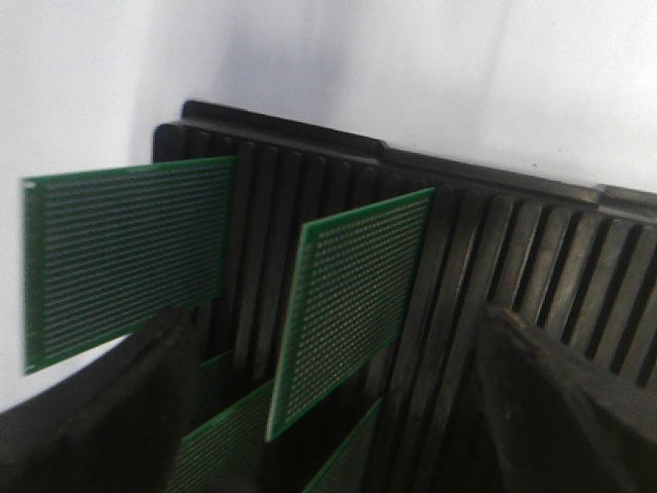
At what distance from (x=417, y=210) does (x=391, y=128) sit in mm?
53

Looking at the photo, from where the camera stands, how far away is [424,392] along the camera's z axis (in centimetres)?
19.6

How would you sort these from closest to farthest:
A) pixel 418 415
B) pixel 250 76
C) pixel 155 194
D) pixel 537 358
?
pixel 537 358, pixel 155 194, pixel 418 415, pixel 250 76

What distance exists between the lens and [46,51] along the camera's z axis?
242 mm

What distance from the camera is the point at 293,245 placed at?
195 mm

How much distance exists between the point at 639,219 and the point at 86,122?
0.774 ft

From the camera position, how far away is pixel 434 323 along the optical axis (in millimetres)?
188

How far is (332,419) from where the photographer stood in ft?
0.68

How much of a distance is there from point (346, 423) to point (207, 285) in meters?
0.08

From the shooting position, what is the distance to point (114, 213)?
154 millimetres

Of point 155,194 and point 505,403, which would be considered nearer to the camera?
point 505,403

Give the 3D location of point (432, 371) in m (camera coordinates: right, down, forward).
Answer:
(0.039, 0.056, 0.193)

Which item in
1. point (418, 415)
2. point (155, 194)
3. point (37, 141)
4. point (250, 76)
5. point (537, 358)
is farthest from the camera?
point (37, 141)

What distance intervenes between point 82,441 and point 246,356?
5.63 inches

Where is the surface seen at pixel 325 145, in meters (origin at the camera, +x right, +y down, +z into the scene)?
(-0.001, -0.032, 0.208)

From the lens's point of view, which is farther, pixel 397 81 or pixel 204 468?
pixel 397 81

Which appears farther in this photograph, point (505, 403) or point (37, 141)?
point (37, 141)

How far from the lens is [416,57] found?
20.5 centimetres

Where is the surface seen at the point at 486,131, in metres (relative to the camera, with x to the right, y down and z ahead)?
(0.063, -0.037, 0.203)

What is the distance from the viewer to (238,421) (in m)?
0.18

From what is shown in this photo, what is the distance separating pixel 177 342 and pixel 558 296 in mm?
132

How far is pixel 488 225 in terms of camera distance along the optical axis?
17.5 cm

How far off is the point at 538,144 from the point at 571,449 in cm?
14.5
